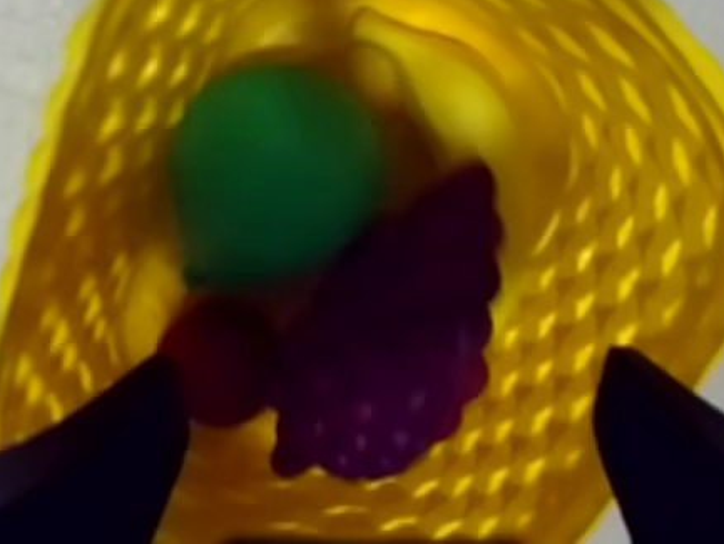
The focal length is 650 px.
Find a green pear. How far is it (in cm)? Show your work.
Position in the image: (275, 166)
Opposite edges: (173, 186), (383, 151)
Span in the image = sqrt((383 - 173)^2 + (186 - 151)^2) = 213 px
Physical span: about 6.2 cm
Depth = focal length * physical span / span in the image = 650 * 6.2 / 213 = 18.9 cm
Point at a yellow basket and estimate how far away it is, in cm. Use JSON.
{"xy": [657, 151], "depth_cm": 19.0}
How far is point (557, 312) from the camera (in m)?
0.23
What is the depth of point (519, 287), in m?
0.24
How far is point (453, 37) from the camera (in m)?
0.21
